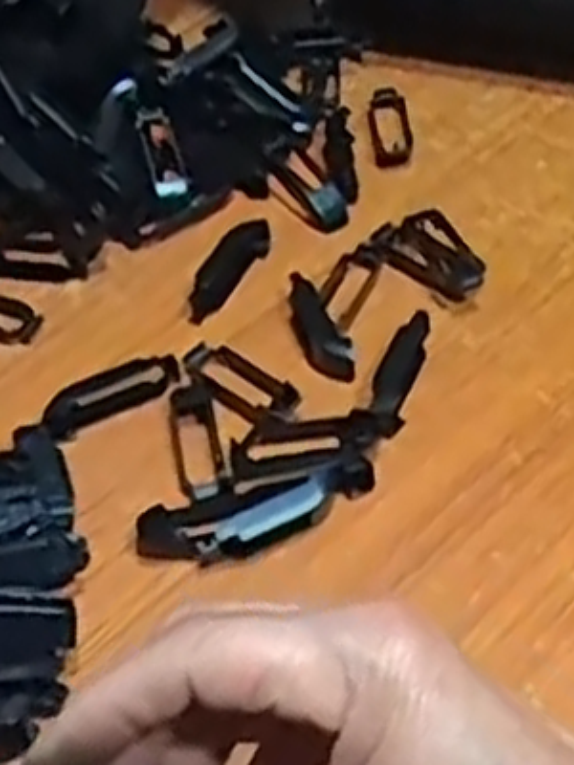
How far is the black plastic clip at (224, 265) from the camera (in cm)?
55.4
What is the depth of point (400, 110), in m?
0.62
